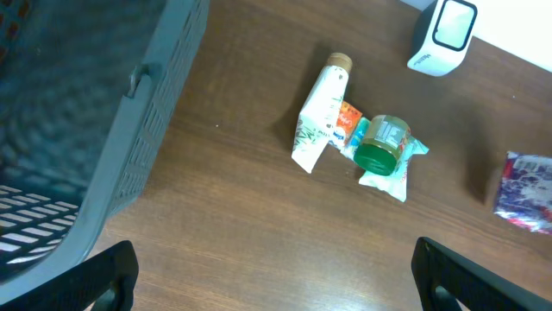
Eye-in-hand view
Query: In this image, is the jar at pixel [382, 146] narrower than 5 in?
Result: Yes
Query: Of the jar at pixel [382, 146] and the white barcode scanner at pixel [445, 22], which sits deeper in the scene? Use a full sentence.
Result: Of the two, the jar at pixel [382, 146] and the white barcode scanner at pixel [445, 22], the farther is the white barcode scanner.
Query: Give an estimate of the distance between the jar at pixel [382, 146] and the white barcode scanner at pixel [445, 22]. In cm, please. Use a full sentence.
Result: The Euclidean distance from the jar at pixel [382, 146] to the white barcode scanner at pixel [445, 22] measures 28.0 cm.
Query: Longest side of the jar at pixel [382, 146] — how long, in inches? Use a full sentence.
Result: The real-world length of the jar at pixel [382, 146] comes to approximately 3.7 in.
